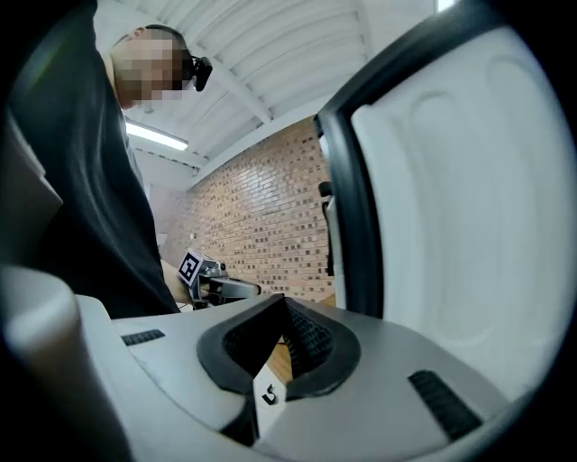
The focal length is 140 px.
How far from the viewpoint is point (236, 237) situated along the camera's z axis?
1.755 meters

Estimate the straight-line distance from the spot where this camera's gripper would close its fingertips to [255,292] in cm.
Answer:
18.7

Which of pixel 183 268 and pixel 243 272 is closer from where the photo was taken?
pixel 183 268

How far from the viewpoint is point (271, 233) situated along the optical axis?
149.6 cm

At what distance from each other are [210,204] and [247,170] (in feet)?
3.013

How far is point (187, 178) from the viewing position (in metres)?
2.312

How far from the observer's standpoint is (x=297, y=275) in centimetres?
134.8

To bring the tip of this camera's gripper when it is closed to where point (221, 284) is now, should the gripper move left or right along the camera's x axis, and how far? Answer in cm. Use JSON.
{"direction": "left", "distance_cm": 13.8}

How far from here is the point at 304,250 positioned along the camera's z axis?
132.0cm

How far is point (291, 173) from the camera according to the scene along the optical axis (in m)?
1.385

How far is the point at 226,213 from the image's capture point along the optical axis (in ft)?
6.100

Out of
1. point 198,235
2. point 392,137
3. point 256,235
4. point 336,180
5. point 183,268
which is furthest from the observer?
point 198,235

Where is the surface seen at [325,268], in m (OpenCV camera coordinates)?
(0.337, 0.368, 1.220)

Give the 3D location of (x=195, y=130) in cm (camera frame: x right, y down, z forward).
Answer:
(-140.2, -147.8, 153.3)

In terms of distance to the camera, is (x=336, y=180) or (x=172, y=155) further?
(x=172, y=155)

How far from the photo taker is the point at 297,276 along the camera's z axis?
134.2cm

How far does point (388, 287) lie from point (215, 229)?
2281 mm

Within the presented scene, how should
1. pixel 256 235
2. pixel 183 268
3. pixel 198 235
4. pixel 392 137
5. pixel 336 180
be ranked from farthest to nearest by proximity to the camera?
pixel 198 235 → pixel 256 235 → pixel 183 268 → pixel 336 180 → pixel 392 137

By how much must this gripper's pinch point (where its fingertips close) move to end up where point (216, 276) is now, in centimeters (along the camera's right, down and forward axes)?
(-16.3, 5.9, 18.4)

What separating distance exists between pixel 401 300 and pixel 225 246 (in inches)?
81.21

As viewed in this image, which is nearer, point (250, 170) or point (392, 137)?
point (392, 137)

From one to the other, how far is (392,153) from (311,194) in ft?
4.162

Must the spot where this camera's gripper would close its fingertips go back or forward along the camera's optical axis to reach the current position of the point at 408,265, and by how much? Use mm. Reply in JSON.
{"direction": "back", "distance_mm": 48}

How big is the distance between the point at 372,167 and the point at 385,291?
74 mm

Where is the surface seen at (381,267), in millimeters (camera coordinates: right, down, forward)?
(54, 22, 68)

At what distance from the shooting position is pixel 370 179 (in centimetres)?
7.2

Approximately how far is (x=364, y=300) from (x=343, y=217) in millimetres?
61
